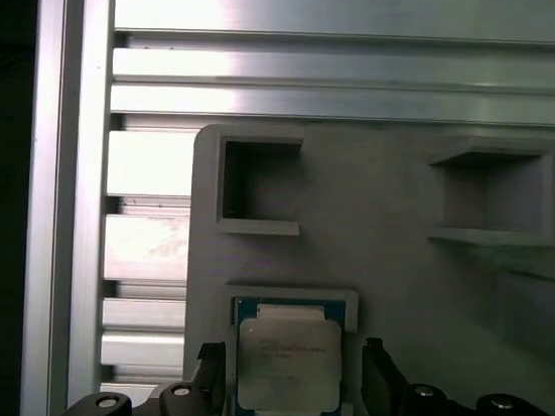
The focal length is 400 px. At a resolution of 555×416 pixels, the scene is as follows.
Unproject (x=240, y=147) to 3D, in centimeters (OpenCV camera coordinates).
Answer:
(-1.5, -2.4, 16.0)

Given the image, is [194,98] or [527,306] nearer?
[527,306]

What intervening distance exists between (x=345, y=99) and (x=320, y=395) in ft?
0.436

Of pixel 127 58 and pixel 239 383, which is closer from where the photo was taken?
pixel 239 383

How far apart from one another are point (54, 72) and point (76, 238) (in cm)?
8.0

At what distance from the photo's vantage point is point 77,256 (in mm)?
187

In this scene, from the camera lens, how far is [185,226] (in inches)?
7.42

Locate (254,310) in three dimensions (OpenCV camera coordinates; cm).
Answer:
(-1.0, 4.4, 17.1)

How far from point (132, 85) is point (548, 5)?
8.06 inches

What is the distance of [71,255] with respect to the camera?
18.9 centimetres

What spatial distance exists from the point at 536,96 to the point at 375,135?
0.083 metres

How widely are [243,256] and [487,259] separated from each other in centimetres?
11.1

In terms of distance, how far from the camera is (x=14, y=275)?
1.011 m

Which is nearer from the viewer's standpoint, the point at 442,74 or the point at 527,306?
the point at 527,306

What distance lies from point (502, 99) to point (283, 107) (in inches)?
4.15

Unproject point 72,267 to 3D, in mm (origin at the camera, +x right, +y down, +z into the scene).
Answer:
(-98, 28, 188)

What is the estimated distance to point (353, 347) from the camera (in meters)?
0.179

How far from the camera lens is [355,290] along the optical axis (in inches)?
7.17

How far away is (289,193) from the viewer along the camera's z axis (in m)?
0.183

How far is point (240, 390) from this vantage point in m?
0.167

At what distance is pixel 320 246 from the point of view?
18.3 centimetres
